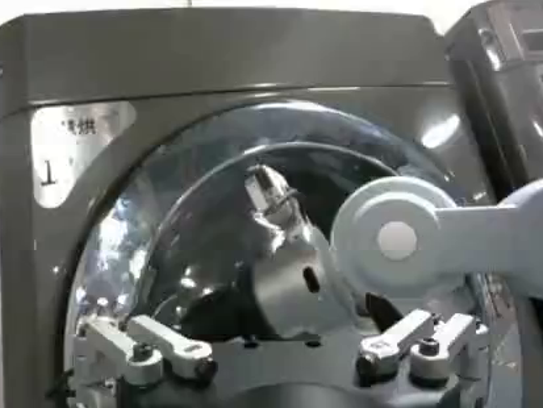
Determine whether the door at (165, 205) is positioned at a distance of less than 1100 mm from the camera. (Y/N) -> Y
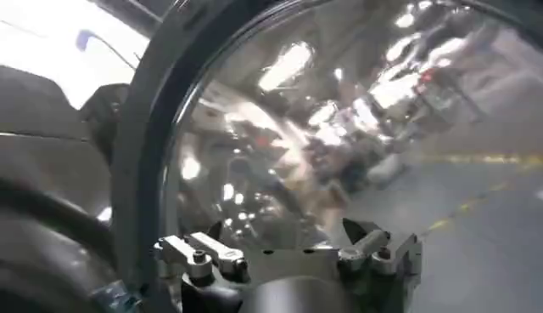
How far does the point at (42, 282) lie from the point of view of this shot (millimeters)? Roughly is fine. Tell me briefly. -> 260 mm from the camera.
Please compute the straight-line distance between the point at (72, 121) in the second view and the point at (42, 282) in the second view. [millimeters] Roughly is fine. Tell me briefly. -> Around 260 mm.
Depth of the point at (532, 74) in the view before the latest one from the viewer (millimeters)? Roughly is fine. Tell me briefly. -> 733 mm or so.
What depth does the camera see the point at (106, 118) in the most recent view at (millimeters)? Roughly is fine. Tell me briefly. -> Roughly 567 mm from the viewpoint.
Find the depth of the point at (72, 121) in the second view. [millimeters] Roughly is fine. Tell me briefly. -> Maybe 429 mm.
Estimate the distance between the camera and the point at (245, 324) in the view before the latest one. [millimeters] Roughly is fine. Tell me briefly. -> About 331 mm.
